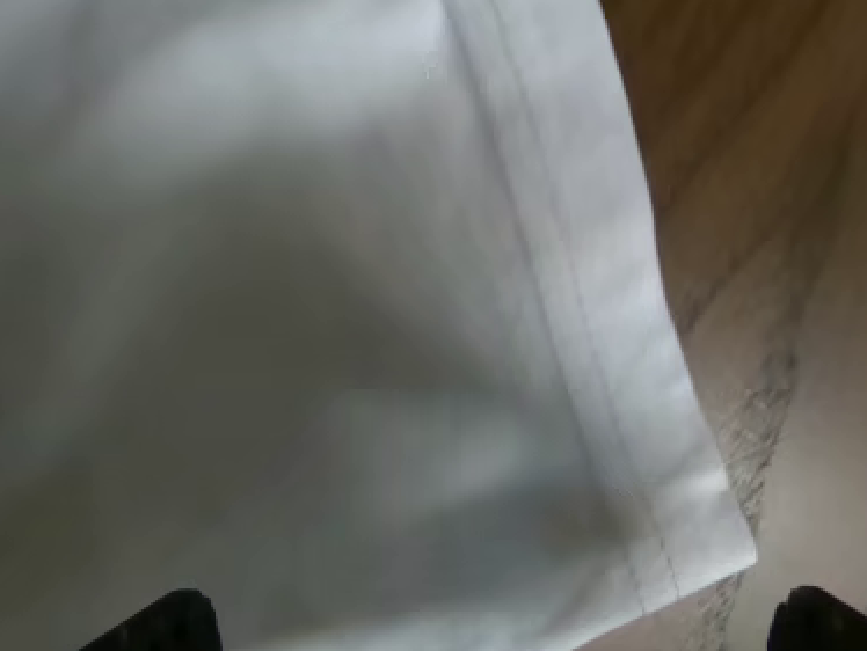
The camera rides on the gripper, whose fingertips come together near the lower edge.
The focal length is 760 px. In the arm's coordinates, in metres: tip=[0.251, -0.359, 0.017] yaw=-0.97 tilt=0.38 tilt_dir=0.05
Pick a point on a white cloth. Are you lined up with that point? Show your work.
White cloth: pixel (212, 330)
Going straight down, the gripper lands at: (462, 555)
Gap right in the image ≈ -0.036 m
Gap up in the image ≈ 0.036 m
Image right, in the arm's axes = (cos(yaw), sin(yaw)) = (cos(-0.97), sin(-0.97)) = (0.565, -0.825)
Image up, in the arm's axes = (-sin(yaw), cos(yaw)) = (0.825, 0.565)
Move = gap right × image right + gap up × image up = -0.036 × (0.565, -0.825) + 0.036 × (0.825, 0.565) = (0.009, 0.050) m
Goal = tip + move = (0.251, -0.359) + (0.009, 0.050) = (0.260, -0.309) m
Length of the move = √(0.009² + 0.050²) = 0.051 m
Lined up (within 0.02 m)? 0.051 ≥ 0.02, so no
